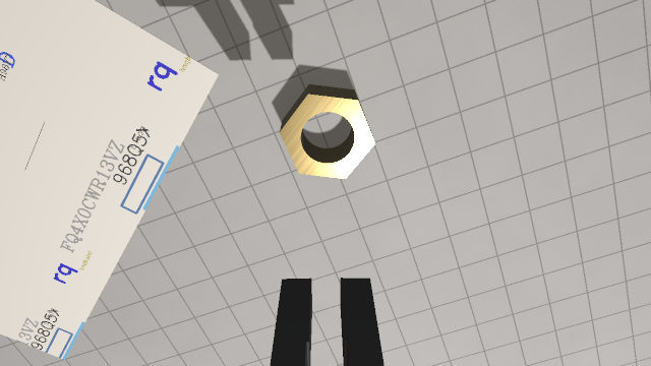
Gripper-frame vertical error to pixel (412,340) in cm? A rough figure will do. 12 down
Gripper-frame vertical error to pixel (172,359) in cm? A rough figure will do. 14 down
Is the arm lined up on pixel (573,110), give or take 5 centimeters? No
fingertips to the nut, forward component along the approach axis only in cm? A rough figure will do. 10
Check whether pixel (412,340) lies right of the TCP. Yes
